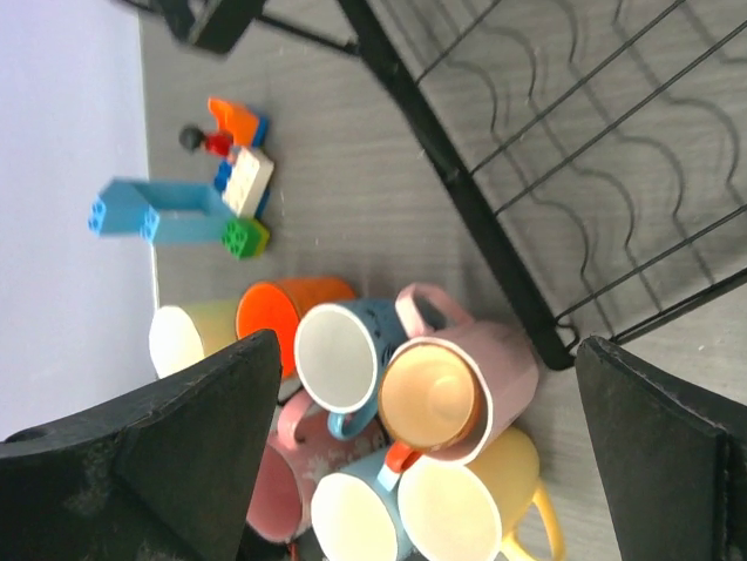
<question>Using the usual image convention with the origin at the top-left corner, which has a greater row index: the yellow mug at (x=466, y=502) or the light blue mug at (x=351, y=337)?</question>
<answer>the yellow mug</answer>
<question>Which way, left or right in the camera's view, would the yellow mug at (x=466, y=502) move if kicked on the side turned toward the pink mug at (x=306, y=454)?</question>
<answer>right</answer>
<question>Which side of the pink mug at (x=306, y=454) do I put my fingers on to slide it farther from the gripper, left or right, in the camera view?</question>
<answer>right</answer>
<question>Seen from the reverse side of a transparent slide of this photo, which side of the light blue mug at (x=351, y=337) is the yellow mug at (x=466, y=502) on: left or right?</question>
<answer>left</answer>
